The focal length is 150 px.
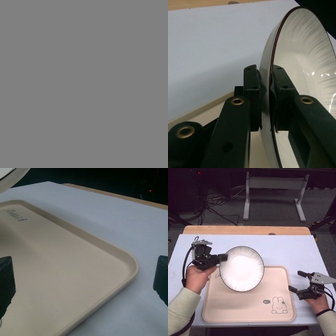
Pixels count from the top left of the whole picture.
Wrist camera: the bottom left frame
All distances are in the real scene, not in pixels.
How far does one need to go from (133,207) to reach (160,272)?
13.00 inches

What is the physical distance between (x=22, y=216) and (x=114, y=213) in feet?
0.678

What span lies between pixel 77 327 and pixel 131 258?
106 mm

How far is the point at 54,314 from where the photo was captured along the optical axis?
0.141 meters

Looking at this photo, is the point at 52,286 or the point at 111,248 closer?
the point at 52,286

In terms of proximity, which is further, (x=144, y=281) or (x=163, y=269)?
(x=144, y=281)

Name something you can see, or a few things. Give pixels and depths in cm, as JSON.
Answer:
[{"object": "short script word", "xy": [15, 215], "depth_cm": 32.8}]

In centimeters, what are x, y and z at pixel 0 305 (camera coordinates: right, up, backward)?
(-3.9, -2.5, -6.7)

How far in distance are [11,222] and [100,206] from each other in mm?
214

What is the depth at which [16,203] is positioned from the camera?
0.391 metres

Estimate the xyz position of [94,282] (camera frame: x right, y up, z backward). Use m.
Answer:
(0.011, -0.035, -0.176)

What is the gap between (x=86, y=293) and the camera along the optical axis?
16.3 centimetres

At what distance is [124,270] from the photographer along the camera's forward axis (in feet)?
0.631

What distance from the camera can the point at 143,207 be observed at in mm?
384

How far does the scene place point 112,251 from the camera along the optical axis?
0.214 m

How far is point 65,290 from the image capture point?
0.541 feet

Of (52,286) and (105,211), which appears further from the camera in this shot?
(105,211)

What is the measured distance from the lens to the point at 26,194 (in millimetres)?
472
